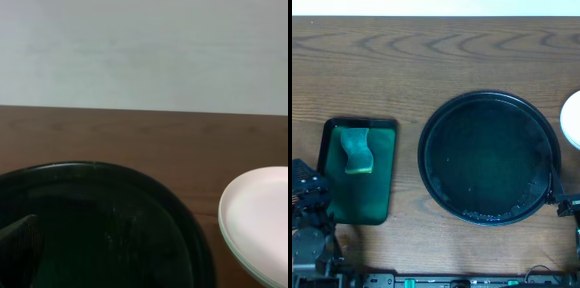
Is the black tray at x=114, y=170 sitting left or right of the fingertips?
Easy: left.

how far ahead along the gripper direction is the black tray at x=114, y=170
26.5 cm.

